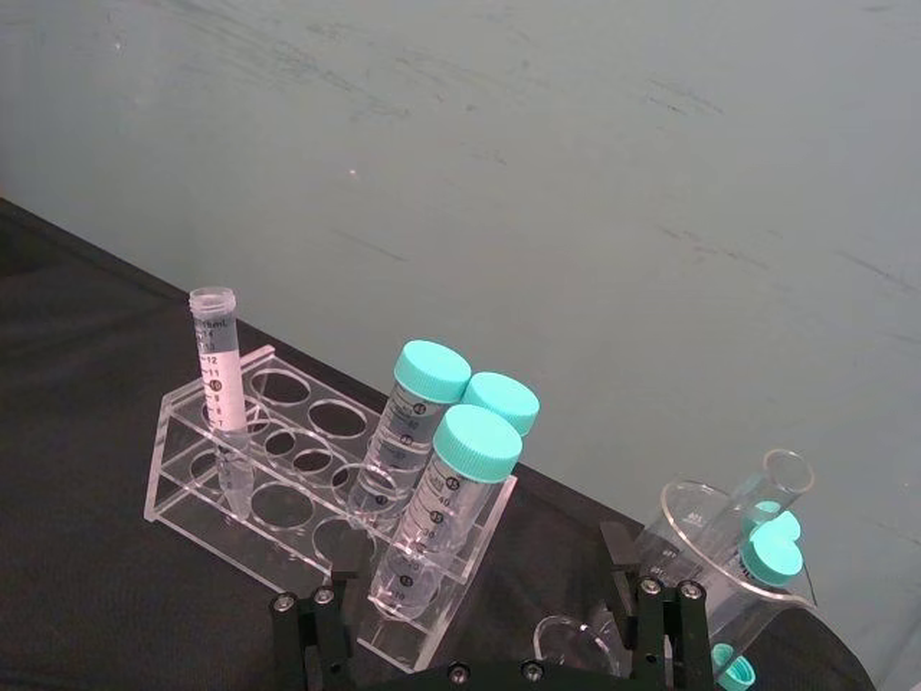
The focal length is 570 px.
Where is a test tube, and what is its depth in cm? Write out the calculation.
Position in the image: (212, 305)
Endpoints: (206, 406), (244, 400)
Size in pixels = √((244 - 206)² + (406 - 400)²) = 38 px
Real size ≈ 1.7 cm
Distance from the camera = focal length · real size / size in pixels = 570 · 1.7 / 38 = 25.5 cm
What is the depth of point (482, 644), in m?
0.310
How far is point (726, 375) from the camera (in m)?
0.708
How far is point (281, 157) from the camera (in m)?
0.793
